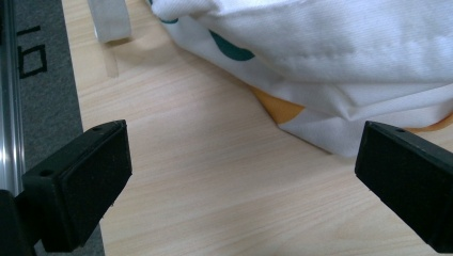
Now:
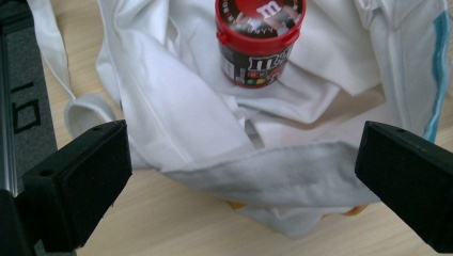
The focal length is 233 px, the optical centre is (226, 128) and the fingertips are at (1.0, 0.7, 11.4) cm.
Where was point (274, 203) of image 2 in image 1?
[367, 73]
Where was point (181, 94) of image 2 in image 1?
out of view
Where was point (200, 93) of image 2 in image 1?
out of view
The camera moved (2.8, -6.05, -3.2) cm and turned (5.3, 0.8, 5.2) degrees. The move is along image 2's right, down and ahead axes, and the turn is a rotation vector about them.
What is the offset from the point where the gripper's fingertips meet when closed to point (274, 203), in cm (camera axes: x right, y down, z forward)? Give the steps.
Same point in image 1: (367, 73)
Lens distortion: small
Without the rotation = (367, 73) rotated by (-5.3, -0.8, -5.2) degrees = (355, 84)
Shift in y = 84 - 203 = -119 px
Pixels from centre = 84 - 128 = -44 px
Depth = (focal length * move down - pixels from centre * move ahead) / shift = (233 * (-6.05) - (-44) * (-3.2)) / (-119) = (-1409.65 - 140.8) / (-119) = -1550.45 / (-119) = 13.0 cm
Right of the camera = (x - centre x) * depth / focal length = (274 - 226) * 13.0 / 233 = 2.7 cm
Down from the camera = (y - centre y) * depth / focal length = (203 - 128) * 13.0 / 233 = 4.2 cm
From the fingertips = (right, down, depth) - fingertips = (2.7, 4.2, 13.0) - (1.0, 0.7, 11.4) = (1.7, 3.5, 1.6) cm
Between the fingers? no
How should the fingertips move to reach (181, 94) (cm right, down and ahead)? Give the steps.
Same point in image 1: out of view, so can't triangulate
Depth by eye ~ 16.7 cm
Right of the camera = (x - centre x) * depth / focal length = (181 - 226) * 16.7 / 233 = -3.2 cm
Down from the camera = (y - centre y) * depth / focal length = (94 - 128) * 16.7 / 233 = -2.4 cm
From the fingertips = (right, down, depth) - fingertips = (-3.2, -2.4, 16.7) - (1.0, 0.7, 11.4) = (-4.2, -3.1, 5.3) cm
Between the fingers? no
